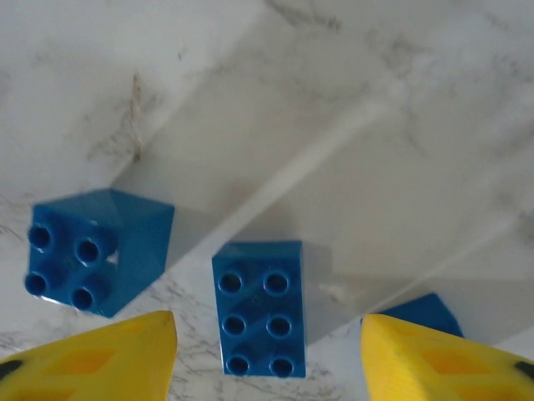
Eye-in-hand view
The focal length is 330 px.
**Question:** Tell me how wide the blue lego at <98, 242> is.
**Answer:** Roughly 51 millimetres.

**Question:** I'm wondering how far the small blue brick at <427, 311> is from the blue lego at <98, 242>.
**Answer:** They're about 114 millimetres apart.

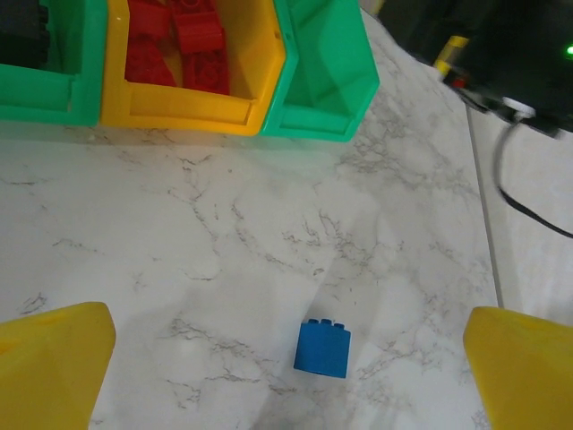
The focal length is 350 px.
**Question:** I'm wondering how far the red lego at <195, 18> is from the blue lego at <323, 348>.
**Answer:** They're about 272 millimetres apart.

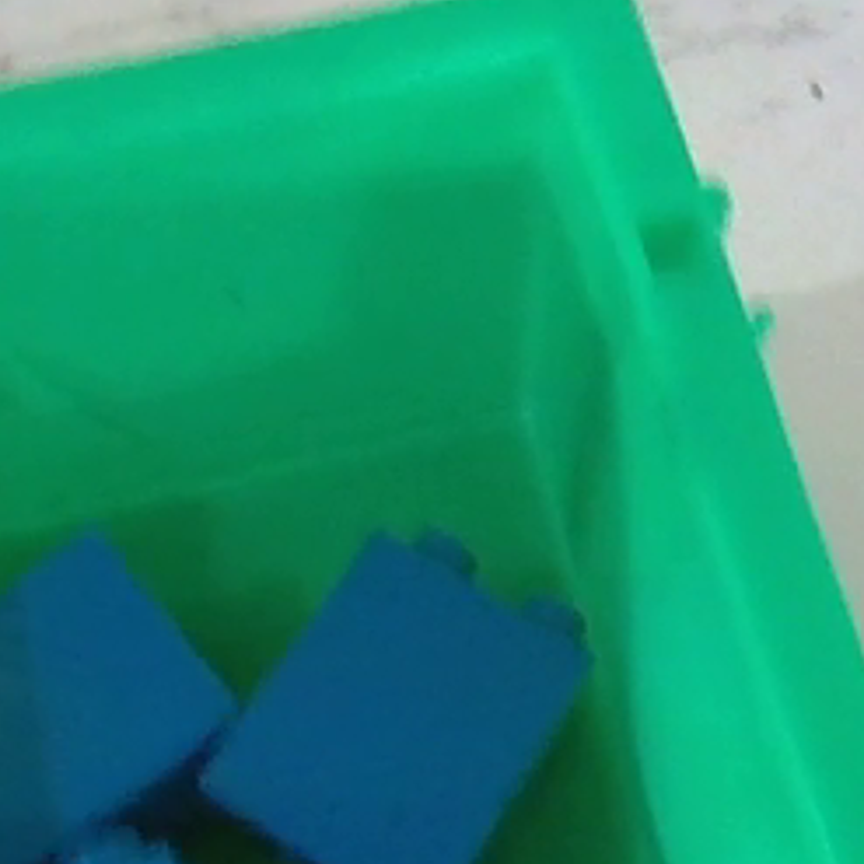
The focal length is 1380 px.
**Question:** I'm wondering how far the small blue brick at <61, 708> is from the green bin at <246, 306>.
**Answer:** They're about 52 millimetres apart.

